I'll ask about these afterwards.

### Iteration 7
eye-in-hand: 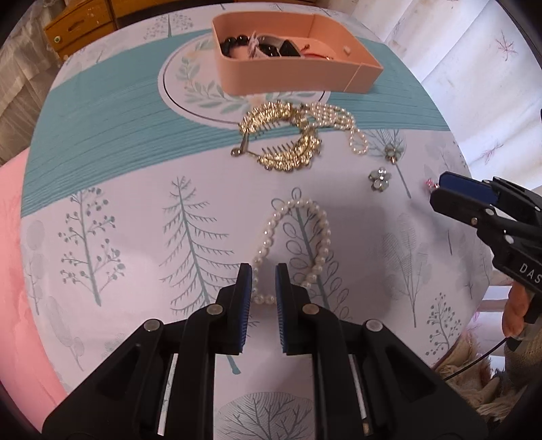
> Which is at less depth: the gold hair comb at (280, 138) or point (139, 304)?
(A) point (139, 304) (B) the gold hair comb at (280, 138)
A

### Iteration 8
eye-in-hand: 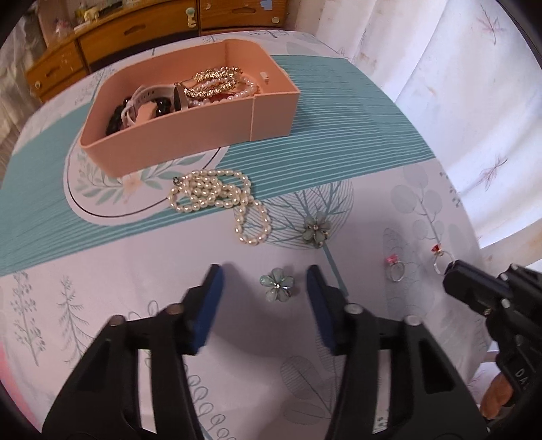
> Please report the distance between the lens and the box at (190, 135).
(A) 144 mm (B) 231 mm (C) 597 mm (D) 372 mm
A
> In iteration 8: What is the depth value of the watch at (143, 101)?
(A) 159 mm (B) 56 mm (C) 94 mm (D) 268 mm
A

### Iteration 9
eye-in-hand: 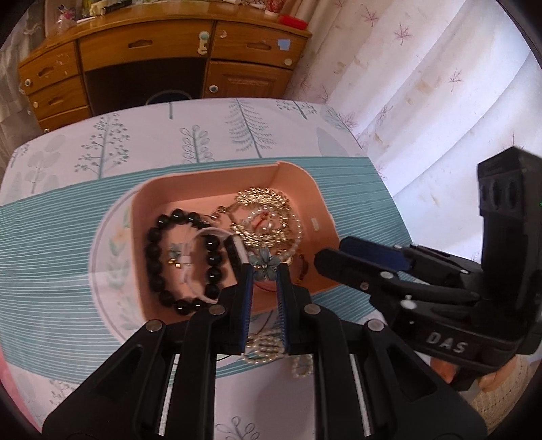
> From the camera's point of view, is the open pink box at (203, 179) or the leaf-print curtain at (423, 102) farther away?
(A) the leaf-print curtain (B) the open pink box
A
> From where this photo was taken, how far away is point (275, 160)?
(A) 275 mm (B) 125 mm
A
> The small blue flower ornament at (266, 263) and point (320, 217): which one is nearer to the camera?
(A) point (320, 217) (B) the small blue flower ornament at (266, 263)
B
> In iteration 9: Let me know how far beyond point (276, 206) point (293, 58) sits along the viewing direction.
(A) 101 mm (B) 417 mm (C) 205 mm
B

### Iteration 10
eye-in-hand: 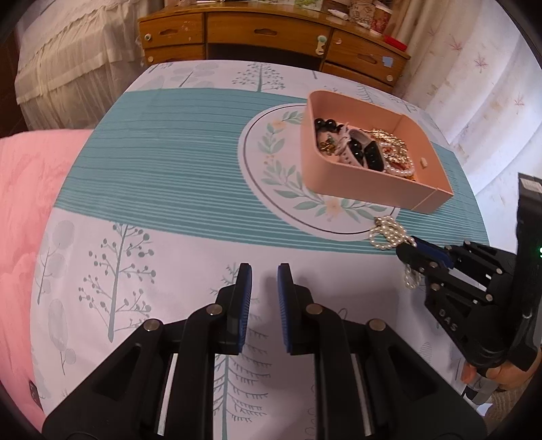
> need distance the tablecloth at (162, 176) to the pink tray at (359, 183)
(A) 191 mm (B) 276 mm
A
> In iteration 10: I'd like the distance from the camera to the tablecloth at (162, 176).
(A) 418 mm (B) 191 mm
B
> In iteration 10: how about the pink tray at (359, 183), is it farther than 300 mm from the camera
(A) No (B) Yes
A

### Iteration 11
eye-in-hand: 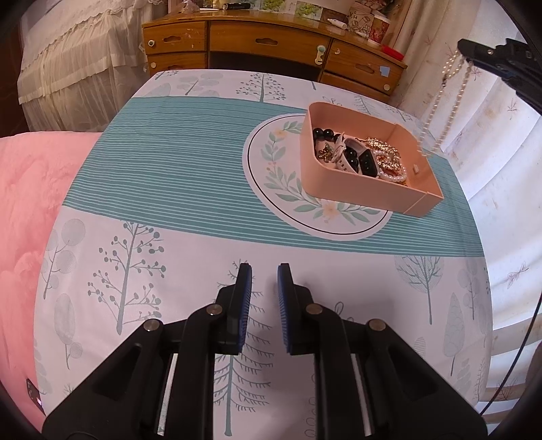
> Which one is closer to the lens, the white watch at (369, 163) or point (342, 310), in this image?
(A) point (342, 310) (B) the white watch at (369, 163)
A

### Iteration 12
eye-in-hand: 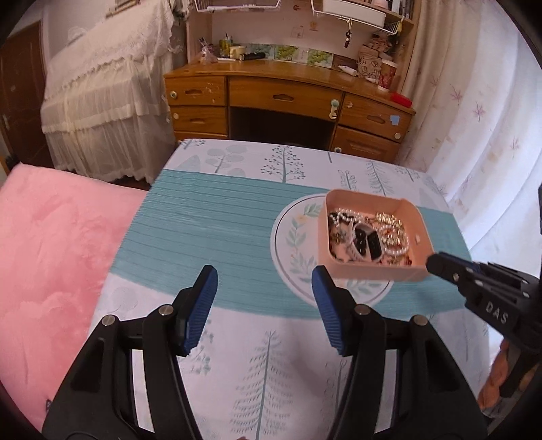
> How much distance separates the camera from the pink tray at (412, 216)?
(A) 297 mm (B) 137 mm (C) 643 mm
A
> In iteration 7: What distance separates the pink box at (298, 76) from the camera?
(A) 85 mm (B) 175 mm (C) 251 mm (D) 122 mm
B
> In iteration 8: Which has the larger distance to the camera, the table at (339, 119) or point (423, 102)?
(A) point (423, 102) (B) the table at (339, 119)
A
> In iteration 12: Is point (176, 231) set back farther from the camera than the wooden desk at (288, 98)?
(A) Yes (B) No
B
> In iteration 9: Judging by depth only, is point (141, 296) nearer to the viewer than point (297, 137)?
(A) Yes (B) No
A
